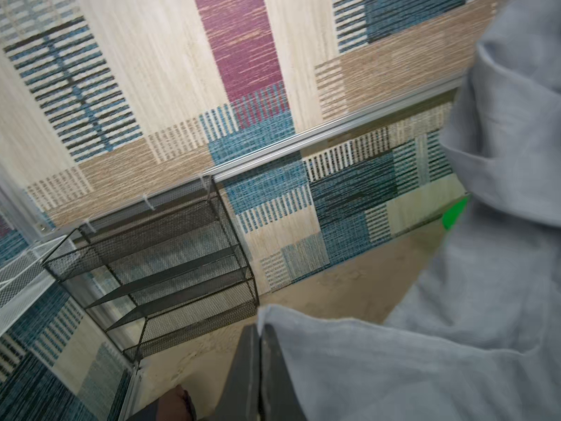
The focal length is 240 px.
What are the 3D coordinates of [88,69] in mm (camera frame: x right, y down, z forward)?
(-376, -258, 418)

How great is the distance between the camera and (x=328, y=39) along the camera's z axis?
1.725ft

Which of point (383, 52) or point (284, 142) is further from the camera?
point (383, 52)

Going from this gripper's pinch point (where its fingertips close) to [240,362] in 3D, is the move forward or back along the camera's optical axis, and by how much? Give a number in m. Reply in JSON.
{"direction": "back", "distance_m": 0.022}

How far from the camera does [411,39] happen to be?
58.1 centimetres

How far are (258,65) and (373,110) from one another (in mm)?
270

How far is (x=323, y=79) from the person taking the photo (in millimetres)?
556

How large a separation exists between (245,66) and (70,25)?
32.9cm

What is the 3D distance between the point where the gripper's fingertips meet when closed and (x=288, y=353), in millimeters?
40

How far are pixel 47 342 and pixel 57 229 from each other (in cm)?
22.0

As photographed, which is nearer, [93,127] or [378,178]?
[93,127]

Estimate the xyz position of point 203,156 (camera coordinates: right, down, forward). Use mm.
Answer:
(-185, -121, 544)

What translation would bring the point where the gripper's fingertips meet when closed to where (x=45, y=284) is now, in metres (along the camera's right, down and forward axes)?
(-0.408, 0.075, 0.287)

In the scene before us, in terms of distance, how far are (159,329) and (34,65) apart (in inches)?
24.04

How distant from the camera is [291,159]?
614 millimetres

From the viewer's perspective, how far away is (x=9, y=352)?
37.7 cm

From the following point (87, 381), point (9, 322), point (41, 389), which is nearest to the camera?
point (9, 322)

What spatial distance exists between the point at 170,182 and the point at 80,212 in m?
0.216

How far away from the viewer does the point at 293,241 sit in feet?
2.293

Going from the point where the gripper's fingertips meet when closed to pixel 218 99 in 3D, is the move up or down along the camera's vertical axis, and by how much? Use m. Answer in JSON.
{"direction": "up", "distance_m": 0.279}

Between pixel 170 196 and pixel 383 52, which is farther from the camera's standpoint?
pixel 383 52

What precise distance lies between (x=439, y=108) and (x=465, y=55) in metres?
0.121

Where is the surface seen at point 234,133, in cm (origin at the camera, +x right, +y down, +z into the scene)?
(-11.2, -17.0, 54.4)

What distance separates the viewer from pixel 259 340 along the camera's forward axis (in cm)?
8.6

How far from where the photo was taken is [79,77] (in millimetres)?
418

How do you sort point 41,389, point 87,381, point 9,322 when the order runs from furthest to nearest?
point 87,381 → point 41,389 → point 9,322

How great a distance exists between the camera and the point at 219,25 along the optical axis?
17.88 inches
